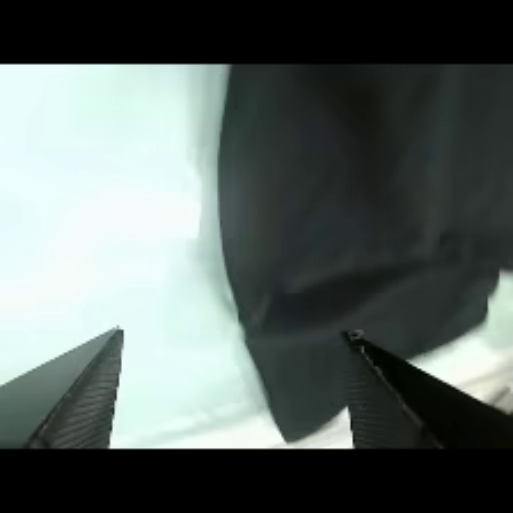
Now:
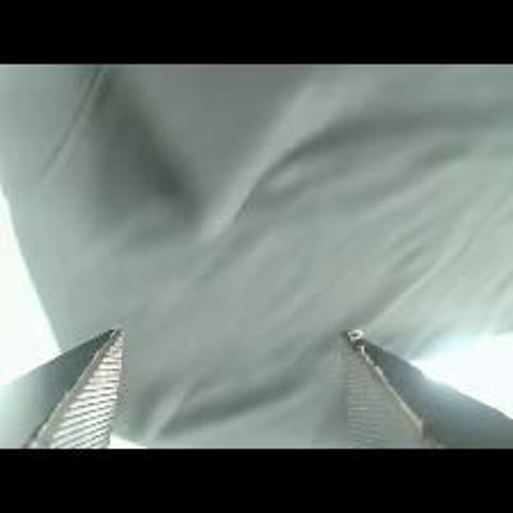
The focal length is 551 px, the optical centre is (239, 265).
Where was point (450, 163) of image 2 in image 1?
out of view
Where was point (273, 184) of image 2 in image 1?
out of view
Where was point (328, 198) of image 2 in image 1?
out of view
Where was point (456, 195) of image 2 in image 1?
out of view
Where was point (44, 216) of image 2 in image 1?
out of view
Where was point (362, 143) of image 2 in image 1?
out of view
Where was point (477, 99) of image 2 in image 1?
out of view
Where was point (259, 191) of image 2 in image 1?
out of view
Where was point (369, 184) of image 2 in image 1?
out of view
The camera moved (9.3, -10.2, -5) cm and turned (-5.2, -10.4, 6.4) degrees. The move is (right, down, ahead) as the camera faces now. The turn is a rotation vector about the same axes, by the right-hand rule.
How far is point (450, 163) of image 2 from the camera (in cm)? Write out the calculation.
Match in image 1: out of view, so can't triangulate
Depth by eye: about 27.9 cm
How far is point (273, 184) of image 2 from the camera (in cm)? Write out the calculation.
Match in image 1: out of view, so can't triangulate
Depth by eye: about 23.1 cm
